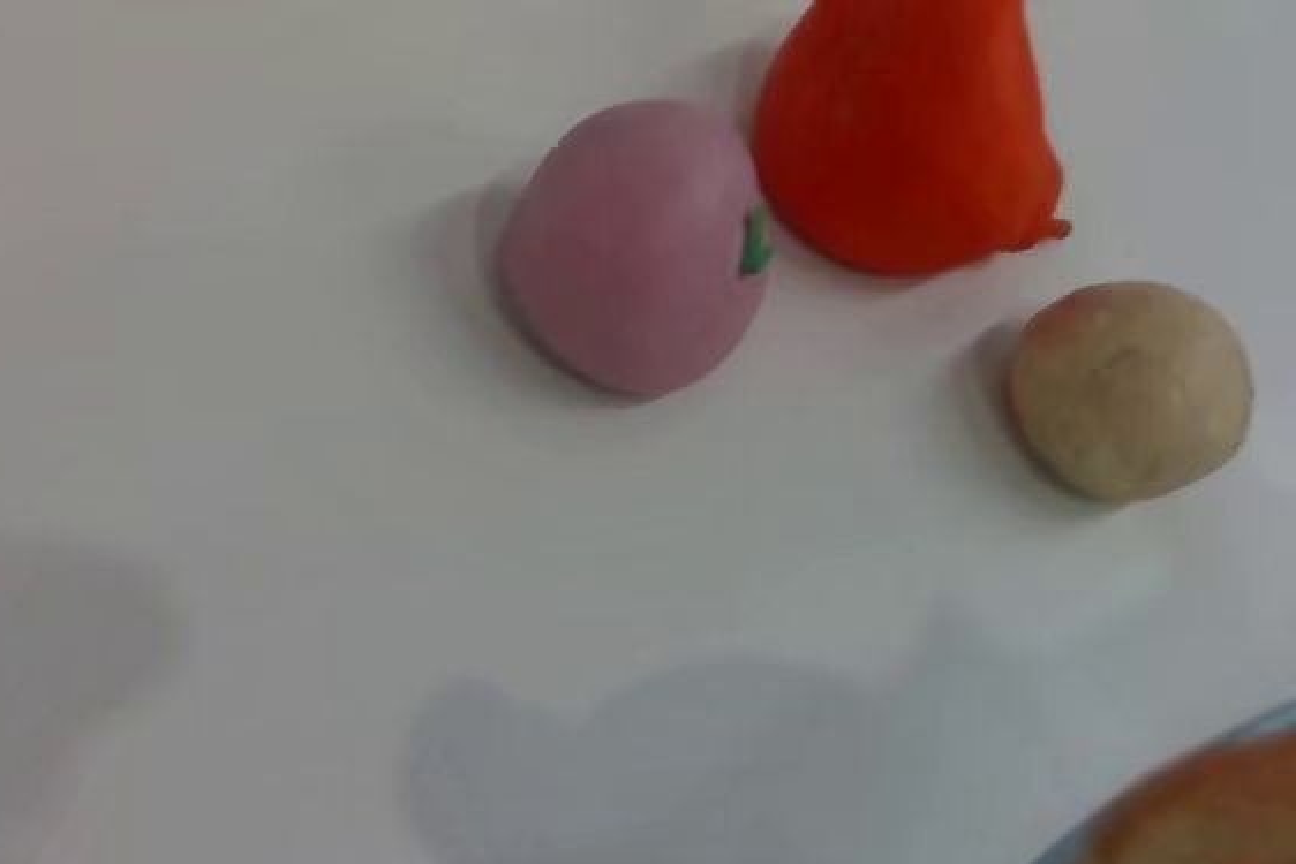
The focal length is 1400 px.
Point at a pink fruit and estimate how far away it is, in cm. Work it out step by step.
Position in the image: (635, 247)
Opposite edges: (563, 367), (729, 118)
Size in pixels = √((729 − 563)² + (367 − 118)²) = 299 px
Physical size ≈ 6.8 cm
Distance from the camera = focal length × physical size ÷ size in pixels = 1400 × 6.8 ÷ 299 = 31.8 cm
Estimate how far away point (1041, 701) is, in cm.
34.3
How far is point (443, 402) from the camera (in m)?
0.31
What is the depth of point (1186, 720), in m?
0.36
